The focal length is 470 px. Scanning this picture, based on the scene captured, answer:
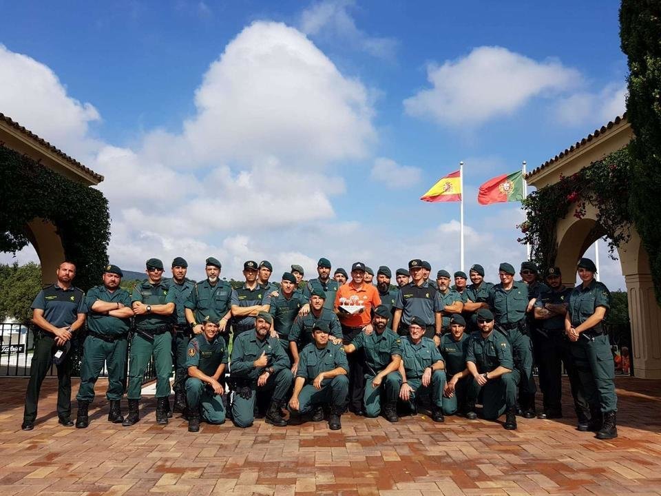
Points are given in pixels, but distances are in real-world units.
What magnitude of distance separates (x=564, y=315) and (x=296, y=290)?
3.68m

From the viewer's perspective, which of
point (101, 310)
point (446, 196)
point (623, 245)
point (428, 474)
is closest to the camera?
point (428, 474)

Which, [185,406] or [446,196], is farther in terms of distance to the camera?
[446,196]

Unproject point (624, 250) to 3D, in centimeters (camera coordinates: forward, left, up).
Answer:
(1006, -633, -5)

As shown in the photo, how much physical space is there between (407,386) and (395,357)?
0.40m

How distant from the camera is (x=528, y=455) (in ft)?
14.8

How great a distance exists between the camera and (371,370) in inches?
249

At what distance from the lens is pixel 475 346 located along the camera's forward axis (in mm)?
6066

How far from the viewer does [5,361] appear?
1678cm

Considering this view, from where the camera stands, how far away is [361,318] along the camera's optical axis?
6.58 m

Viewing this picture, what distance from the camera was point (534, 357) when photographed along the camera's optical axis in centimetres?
665

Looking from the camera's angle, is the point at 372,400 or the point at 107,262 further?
the point at 107,262

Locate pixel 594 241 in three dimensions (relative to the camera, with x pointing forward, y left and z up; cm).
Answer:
(1330, -750, 19)

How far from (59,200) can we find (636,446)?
11.8 m

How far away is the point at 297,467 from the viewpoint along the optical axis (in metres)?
4.16

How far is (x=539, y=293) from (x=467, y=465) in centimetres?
319

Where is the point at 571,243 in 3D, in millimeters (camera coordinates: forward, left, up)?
(11734, -6051, 112)

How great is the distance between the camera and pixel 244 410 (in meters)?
5.70

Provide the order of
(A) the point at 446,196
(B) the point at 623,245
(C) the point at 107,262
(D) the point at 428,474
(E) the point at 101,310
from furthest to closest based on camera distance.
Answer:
(A) the point at 446,196, (C) the point at 107,262, (B) the point at 623,245, (E) the point at 101,310, (D) the point at 428,474

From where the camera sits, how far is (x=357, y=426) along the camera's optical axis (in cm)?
569

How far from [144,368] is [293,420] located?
1.98 meters

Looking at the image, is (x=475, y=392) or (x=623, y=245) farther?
(x=623, y=245)

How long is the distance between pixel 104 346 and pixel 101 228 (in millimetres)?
7667
